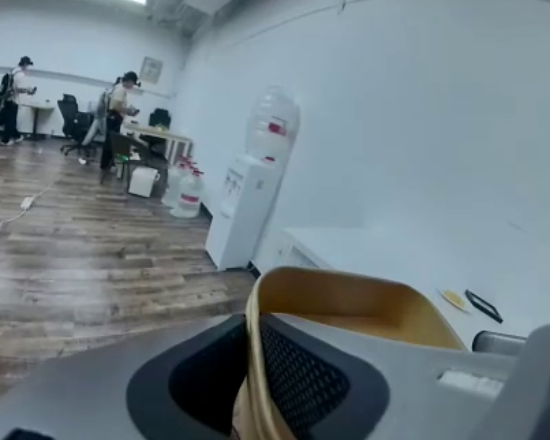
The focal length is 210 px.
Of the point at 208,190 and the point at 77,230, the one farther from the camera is the point at 208,190.
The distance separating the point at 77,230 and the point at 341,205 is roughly 1.93 metres.
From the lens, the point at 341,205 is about 1.14 metres away.
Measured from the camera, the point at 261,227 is 1.58 metres away.
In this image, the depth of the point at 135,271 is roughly 1.17 metres.
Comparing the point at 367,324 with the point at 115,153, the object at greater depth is the point at 115,153.
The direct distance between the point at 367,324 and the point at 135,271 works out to 1.43 metres.
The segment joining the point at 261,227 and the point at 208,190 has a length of 1.13 metres.
